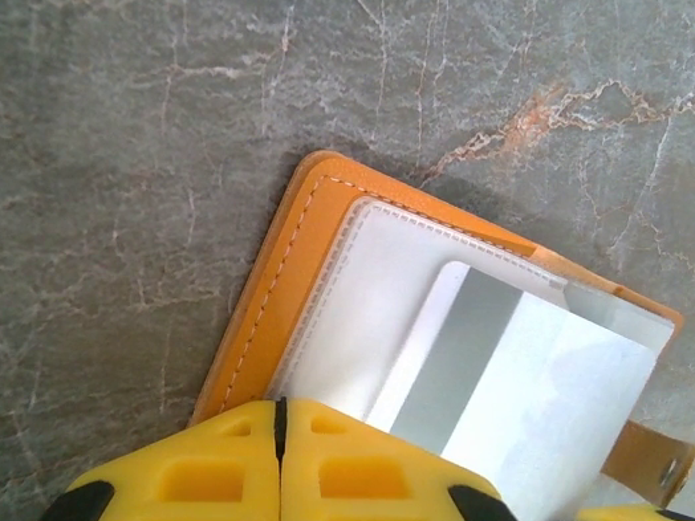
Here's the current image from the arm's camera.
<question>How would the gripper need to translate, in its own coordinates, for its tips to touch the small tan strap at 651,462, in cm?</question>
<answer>right 10.1 centimetres, then down 4.4 centimetres, then forward 3.2 centimetres</answer>
